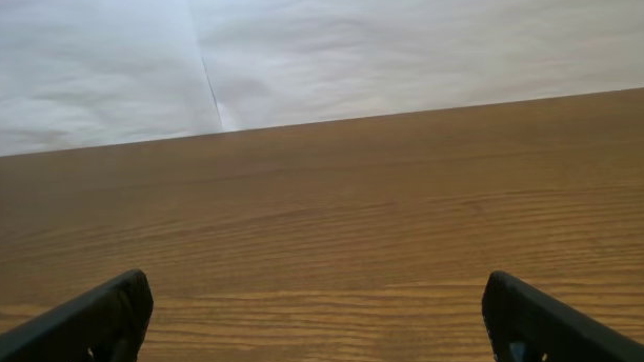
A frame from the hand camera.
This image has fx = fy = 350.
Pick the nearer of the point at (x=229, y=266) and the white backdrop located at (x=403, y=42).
That would be the point at (x=229, y=266).

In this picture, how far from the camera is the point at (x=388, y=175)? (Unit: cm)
I'd say 46.1 centimetres.

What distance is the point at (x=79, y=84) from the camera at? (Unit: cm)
60.9 centimetres or so.

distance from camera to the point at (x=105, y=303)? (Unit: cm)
I'd say 8.1 centimetres.

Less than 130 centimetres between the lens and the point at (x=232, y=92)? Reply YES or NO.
YES

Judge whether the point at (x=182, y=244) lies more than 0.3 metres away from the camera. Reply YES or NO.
YES

